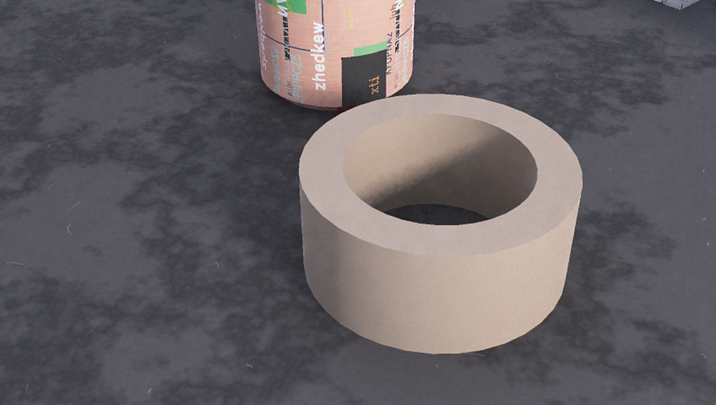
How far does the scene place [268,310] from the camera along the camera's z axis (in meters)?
0.35

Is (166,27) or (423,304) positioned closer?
(423,304)

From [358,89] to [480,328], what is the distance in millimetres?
175

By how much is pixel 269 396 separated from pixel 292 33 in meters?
0.20

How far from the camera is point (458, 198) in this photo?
0.40 meters

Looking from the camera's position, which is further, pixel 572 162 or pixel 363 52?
pixel 363 52

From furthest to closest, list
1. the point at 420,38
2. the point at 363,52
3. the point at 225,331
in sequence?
the point at 420,38
the point at 363,52
the point at 225,331

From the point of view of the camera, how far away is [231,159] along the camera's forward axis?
435 millimetres

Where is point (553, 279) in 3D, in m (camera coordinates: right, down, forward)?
(0.074, 0.029, 0.336)

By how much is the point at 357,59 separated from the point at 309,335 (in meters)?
0.17

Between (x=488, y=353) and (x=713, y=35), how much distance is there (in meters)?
0.31

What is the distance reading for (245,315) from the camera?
1.143 feet

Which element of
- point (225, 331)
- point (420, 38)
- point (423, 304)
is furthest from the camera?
point (420, 38)

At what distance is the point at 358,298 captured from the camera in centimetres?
32.8

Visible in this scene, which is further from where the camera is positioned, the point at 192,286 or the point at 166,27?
the point at 166,27

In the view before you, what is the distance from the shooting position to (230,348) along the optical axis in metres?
0.33

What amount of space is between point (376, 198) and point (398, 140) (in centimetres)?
2.9

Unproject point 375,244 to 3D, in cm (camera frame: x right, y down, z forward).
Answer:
(0.6, 1.5, 30.8)

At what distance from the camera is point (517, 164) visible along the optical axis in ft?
1.20

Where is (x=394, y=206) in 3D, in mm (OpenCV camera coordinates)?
(17, 2, 402)

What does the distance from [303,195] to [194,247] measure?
72mm

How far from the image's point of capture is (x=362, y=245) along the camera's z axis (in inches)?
12.26

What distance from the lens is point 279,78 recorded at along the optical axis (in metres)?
0.47
